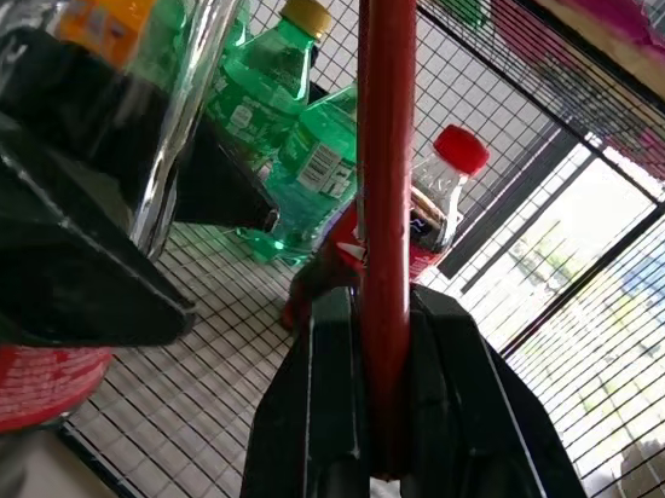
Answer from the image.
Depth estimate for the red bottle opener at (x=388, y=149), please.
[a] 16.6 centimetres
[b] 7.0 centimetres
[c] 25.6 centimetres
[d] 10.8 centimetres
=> [b]
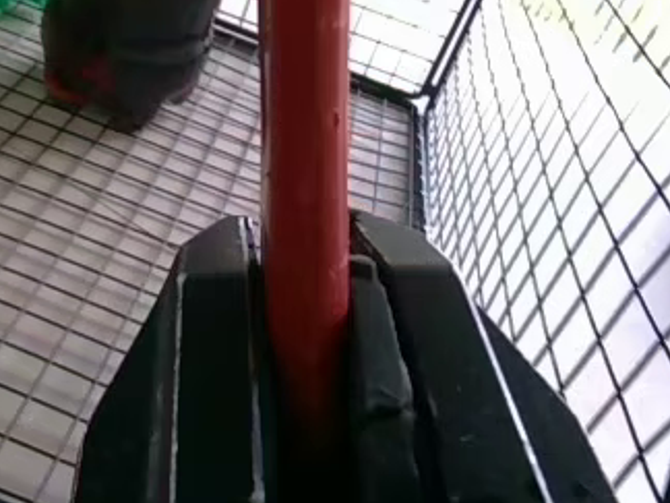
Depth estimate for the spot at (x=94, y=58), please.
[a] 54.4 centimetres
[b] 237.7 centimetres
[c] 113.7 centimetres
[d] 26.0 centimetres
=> [d]
